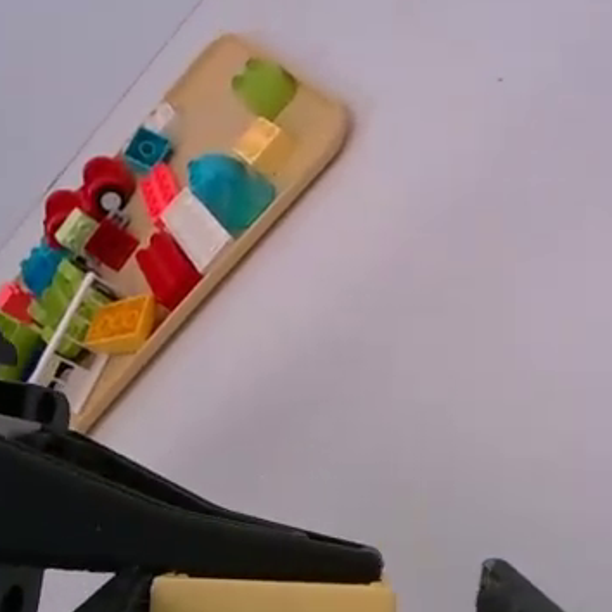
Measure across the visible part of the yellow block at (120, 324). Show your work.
Physical size ≈ 3.7 cm
Edges: (120, 301), (120, 353)
Size in the image = 353 - 301 = 52 px
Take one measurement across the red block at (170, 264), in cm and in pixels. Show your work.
Physical size ≈ 3.2 cm
Edges: (149, 283), (184, 254)
Size in the image = √((184 - 149)² + (283 - 254)²) = 45 px
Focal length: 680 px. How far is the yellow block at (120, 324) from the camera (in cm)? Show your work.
Distance = focal length × physical size / size in the image = 680 × 3.7 / 52 = 48.4 cm
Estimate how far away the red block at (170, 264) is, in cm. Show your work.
Distance = focal length × physical size / size in the image = 680 × 3.2 / 45 = 48.4 cm
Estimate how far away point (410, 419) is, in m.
0.32
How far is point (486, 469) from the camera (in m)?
0.28
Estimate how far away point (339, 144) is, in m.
0.44
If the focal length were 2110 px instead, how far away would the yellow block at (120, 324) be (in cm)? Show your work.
Distance = focal length × physical size / size in the image = 2110 × 3.7 / 52 = 150.1 cm
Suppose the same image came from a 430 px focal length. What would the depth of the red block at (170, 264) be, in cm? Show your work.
Distance = focal length × physical size / size in the image = 430 × 3.2 / 45 = 30.6 cm
